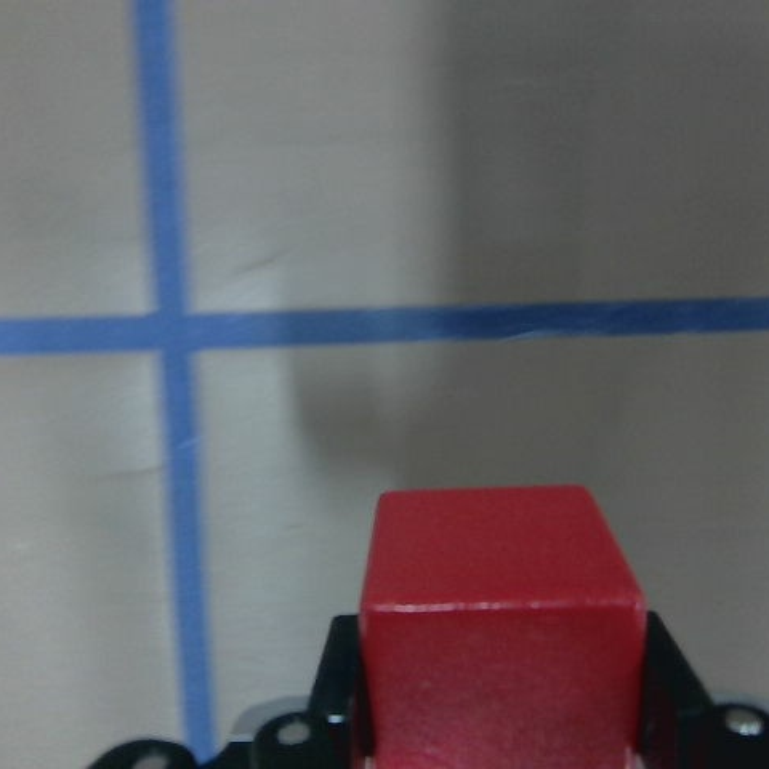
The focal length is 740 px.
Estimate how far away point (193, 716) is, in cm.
23.9
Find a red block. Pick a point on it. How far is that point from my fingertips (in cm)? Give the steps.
Where the fingertips would meet: at (492, 654), depth ≈ 16.0 cm
Red block: at (503, 604), depth ≈ 12.5 cm
Forward = object depth - fingertip depth = 12.5 - 16.0 = -3.5 cm
Right of the fingertips ≈ -0.1 cm
Down from the fingertips ≈ -2.1 cm
Straight-line distance = √(forward² + right² + down²) = √((-3.5)² + (-0.1)² + (-2.1)²) = 4.1 cm
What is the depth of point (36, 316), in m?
0.21
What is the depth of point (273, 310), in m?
0.21
